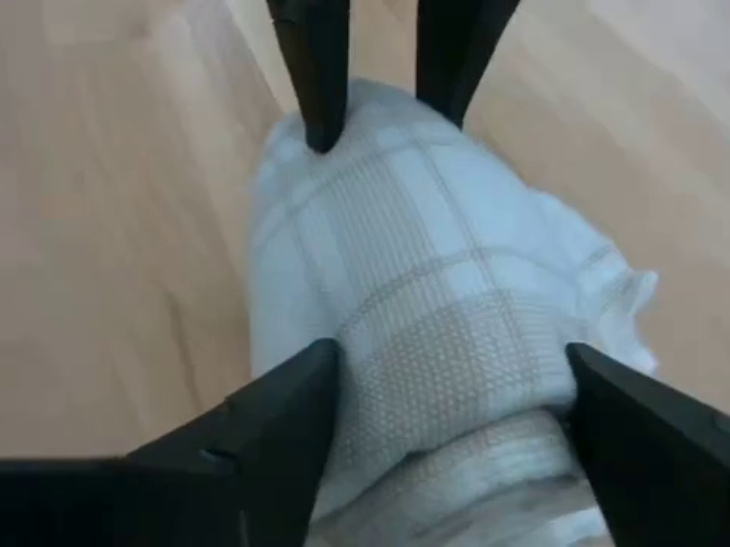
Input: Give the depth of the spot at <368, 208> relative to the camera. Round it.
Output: about 0.11 metres
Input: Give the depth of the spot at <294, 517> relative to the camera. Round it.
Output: about 0.08 metres
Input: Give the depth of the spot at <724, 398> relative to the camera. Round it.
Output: about 0.17 metres
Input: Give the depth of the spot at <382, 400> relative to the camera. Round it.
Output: about 0.09 metres
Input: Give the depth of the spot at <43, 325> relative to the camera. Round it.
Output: about 0.18 metres
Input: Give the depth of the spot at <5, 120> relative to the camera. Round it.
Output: about 0.23 metres
